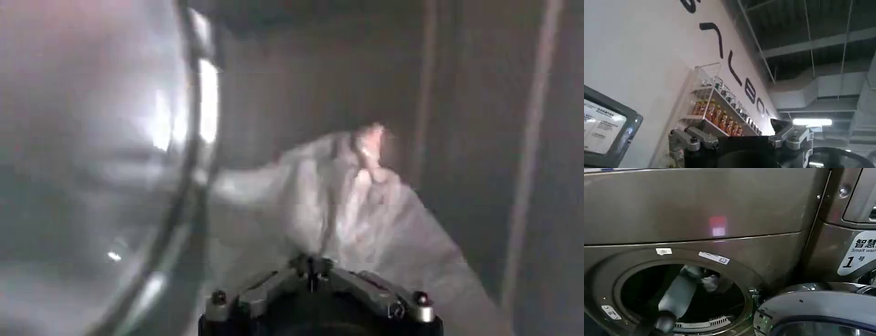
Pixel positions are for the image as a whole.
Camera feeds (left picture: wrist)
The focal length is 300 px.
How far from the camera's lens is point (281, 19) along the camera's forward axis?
0.908 ft

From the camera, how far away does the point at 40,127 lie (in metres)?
0.25

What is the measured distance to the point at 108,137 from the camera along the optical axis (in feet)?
0.91

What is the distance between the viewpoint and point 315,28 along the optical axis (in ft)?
0.90

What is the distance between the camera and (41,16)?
240 millimetres

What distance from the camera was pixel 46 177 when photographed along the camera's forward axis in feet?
0.85

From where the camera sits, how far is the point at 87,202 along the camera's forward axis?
276mm
